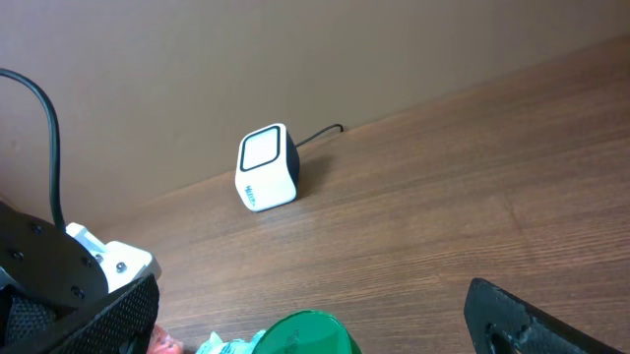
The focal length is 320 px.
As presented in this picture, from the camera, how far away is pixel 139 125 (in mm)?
682

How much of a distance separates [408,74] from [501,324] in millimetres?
535

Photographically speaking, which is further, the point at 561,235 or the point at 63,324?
the point at 561,235

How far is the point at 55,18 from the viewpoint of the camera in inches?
22.81

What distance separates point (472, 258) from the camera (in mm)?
276

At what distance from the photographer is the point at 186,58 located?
0.59 metres

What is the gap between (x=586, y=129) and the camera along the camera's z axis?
34.5 centimetres

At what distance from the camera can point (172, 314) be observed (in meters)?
0.39

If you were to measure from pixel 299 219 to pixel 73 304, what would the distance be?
0.31 m

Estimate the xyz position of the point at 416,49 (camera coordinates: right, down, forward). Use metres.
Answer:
(0.175, -0.211, 0.530)

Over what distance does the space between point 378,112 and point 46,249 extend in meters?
0.53

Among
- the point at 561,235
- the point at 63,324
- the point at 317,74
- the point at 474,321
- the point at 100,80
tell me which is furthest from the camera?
the point at 100,80

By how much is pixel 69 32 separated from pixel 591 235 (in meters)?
0.82

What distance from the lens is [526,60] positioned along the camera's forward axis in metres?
0.52

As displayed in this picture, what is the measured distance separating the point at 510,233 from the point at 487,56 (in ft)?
1.19

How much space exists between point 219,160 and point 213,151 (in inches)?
0.94

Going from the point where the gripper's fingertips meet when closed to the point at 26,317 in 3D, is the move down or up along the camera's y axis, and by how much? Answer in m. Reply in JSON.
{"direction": "down", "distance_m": 0.018}

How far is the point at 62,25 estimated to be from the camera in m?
0.58

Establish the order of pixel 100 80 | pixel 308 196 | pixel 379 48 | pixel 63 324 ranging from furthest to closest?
pixel 100 80 → pixel 379 48 → pixel 308 196 → pixel 63 324

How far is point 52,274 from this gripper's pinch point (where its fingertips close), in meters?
0.13

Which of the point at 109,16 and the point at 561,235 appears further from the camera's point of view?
the point at 109,16

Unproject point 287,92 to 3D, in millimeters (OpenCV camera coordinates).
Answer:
(-45, -156, 601)

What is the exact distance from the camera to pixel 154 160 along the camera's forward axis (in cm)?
72.9

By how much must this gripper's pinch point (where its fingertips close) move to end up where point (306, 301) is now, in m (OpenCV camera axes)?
(-0.005, 0.089, 0.221)

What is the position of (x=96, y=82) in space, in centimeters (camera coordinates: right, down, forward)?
(-43.3, -19.0, 63.8)

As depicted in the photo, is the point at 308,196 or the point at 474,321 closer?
the point at 474,321

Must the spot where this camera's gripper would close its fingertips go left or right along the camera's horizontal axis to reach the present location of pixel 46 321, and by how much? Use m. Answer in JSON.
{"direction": "left", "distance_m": 0.103}
